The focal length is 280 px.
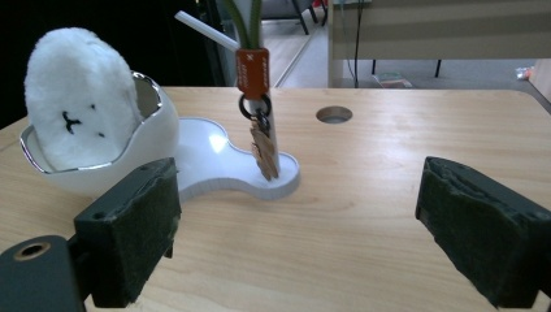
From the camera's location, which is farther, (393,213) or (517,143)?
(517,143)

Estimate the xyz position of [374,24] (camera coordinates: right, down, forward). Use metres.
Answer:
(0.467, -0.615, 1.312)

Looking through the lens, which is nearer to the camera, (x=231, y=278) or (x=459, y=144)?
(x=231, y=278)

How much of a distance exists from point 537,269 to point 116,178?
268mm

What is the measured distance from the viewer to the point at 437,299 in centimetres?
18.6

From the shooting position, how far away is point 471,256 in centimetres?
7.0

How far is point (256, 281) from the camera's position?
0.693 ft

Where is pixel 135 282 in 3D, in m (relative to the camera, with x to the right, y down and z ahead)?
(-0.033, 0.030, 0.067)

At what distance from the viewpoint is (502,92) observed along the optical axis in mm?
389

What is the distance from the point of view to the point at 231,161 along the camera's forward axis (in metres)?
0.311

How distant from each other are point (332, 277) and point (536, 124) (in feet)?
1.030

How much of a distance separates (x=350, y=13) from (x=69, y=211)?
1357mm

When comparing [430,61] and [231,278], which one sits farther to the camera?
[430,61]

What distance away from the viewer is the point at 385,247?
8.70 inches

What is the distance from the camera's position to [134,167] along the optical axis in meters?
0.248

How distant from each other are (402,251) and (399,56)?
1.389 metres

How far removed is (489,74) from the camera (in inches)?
73.23
